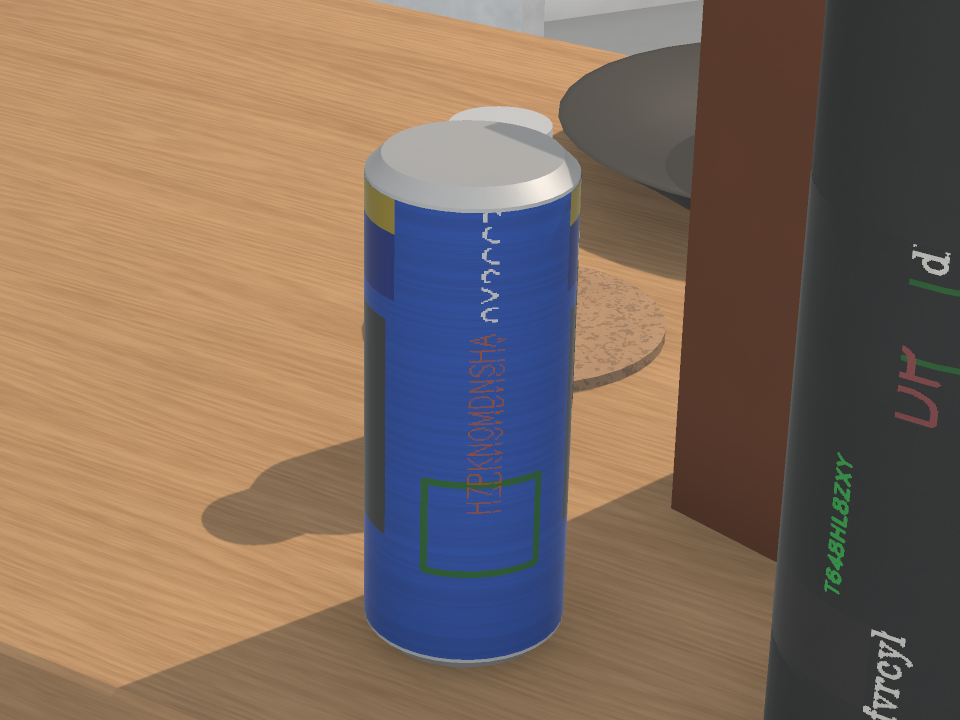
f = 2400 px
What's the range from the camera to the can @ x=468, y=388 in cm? 58.2
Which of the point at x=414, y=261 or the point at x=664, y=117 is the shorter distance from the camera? point at x=414, y=261
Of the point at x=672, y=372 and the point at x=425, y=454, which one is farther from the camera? point at x=672, y=372
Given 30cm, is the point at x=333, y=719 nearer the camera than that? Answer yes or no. no
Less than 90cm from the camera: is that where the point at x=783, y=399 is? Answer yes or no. yes
